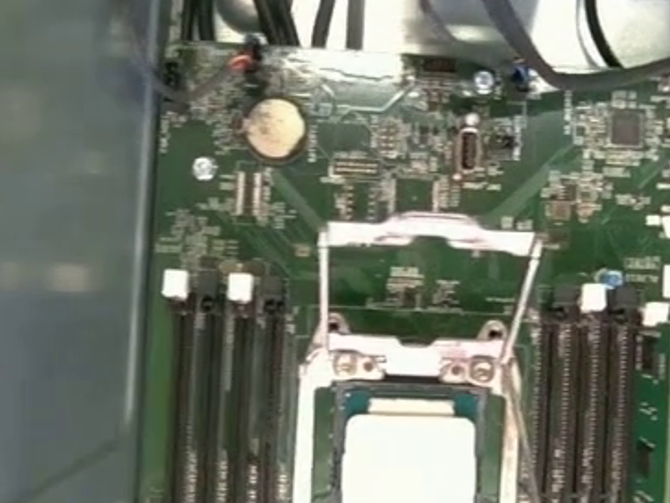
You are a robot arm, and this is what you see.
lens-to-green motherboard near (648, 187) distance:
25.0 cm
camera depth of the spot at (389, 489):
23.9 cm
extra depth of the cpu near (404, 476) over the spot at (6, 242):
7.8 cm
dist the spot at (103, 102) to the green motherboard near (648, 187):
18.1 cm
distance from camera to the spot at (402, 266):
25.2 cm
